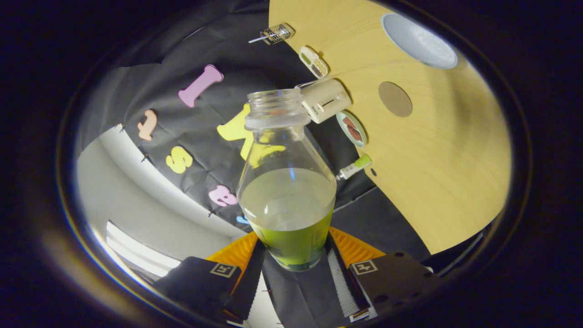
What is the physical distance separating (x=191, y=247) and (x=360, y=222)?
174.1 cm

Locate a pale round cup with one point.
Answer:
[419,40]

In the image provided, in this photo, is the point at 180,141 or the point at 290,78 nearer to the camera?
the point at 290,78

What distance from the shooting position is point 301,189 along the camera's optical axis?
7.5 centimetres

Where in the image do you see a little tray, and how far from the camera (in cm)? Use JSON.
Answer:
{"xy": [313, 62], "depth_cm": 42.4}

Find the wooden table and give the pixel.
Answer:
[446, 182]

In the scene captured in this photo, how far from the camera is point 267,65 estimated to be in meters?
0.54

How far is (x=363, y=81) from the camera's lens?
0.32 metres

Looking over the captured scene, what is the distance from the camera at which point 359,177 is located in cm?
102.5

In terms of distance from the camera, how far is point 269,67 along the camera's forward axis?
1.792 feet

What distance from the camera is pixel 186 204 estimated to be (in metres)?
1.16

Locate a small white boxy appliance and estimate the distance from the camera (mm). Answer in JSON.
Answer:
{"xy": [325, 100], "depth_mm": 397}

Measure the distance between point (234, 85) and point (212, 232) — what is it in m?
1.86

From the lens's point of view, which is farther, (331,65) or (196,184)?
(196,184)

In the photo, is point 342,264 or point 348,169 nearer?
point 342,264

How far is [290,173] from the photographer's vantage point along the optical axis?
75 millimetres

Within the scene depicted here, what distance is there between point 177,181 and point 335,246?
1.22 meters

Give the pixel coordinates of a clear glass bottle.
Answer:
[286,182]

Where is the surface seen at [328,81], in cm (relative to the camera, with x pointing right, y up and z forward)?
(10.8, 32.1, 39.2)

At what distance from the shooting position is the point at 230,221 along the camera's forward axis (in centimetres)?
120.6

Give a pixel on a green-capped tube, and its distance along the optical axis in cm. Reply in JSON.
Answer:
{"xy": [355, 169], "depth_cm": 66.3}

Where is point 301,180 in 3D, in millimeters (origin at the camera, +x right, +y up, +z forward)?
(3, -8, 76)

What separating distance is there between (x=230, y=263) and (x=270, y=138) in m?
0.10
